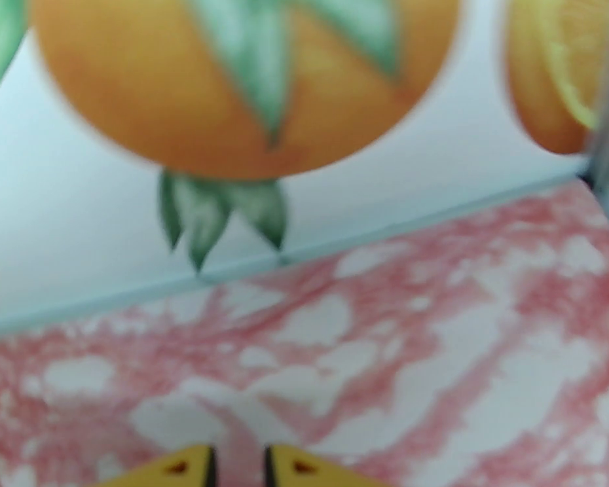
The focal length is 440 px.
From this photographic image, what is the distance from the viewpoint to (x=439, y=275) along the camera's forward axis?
0.348m

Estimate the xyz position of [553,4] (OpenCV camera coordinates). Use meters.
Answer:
(0.189, -0.171, 0.234)

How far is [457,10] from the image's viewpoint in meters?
0.238

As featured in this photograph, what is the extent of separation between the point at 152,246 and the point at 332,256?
158 mm

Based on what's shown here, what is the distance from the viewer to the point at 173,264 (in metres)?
0.394

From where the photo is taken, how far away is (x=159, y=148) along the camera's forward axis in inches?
11.31

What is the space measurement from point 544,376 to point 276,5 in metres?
0.314

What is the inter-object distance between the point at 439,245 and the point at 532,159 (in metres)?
0.131

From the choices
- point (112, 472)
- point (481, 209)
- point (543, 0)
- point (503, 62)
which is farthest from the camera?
point (481, 209)

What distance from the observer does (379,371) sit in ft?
1.028

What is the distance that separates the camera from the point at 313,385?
12.49 inches

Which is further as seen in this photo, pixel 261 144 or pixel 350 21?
pixel 261 144

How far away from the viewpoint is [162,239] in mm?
365

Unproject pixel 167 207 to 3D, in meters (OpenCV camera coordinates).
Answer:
(-0.108, -0.029, 0.335)

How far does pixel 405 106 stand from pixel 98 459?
1.224 feet

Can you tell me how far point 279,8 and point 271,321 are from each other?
0.239m

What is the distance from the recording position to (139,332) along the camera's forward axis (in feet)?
1.217

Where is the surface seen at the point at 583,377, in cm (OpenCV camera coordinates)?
(22.4, 10.1, 27.1)

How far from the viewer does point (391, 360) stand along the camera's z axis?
0.316 metres

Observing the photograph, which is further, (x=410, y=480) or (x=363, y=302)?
(x=363, y=302)

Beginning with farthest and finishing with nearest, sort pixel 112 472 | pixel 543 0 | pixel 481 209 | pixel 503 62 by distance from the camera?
pixel 481 209 > pixel 112 472 > pixel 503 62 > pixel 543 0

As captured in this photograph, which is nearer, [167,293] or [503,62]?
[503,62]

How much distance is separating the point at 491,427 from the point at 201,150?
289mm
